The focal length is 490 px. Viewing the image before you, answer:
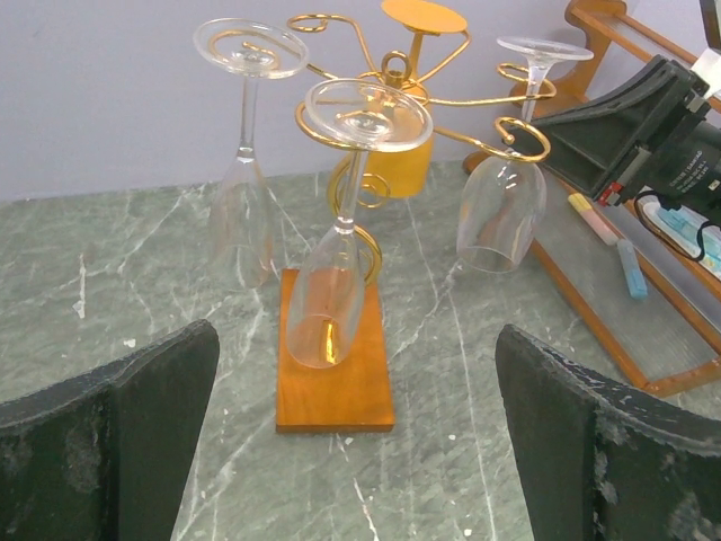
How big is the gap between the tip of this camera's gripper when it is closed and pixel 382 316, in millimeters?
470

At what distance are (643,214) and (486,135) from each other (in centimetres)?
35.5

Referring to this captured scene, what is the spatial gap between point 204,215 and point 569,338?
20.84 inches

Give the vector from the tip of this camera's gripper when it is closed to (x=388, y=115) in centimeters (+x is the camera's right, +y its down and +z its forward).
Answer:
(1.6, -10.1, 10.9)

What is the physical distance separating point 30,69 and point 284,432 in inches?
19.61

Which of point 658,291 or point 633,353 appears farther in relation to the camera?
point 658,291

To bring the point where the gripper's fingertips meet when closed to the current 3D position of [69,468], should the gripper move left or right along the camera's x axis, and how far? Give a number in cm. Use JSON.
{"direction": "left", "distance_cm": 4.5}

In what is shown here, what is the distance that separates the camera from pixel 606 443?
0.076 meters

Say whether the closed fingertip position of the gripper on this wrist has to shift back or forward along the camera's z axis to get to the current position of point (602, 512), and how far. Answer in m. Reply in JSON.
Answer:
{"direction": "back", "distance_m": 0.072}

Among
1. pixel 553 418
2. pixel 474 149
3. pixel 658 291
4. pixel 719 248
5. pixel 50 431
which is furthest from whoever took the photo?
pixel 474 149

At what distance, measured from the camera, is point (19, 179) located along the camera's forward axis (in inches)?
25.33

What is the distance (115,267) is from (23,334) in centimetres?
12.2

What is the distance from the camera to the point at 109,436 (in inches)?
3.52

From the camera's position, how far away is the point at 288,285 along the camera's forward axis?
0.604 m

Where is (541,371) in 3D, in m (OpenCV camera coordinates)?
(0.040, 0.022, 0.107)

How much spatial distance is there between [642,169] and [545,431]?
29.7 centimetres

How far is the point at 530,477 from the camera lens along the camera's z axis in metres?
0.114

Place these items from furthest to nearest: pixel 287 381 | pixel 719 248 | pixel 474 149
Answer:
pixel 474 149, pixel 719 248, pixel 287 381

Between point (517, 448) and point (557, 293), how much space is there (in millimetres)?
624

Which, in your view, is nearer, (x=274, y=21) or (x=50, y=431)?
(x=50, y=431)

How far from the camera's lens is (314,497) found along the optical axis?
0.451 metres

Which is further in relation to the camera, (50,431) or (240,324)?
(240,324)

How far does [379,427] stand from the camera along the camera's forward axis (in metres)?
0.499

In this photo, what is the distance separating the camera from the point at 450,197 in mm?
817

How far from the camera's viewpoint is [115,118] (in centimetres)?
63.3

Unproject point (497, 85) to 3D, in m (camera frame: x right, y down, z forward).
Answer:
(0.228, -0.308, 0.800)

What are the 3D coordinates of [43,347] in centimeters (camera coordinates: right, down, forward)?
(-33.0, 8.1, 51.3)
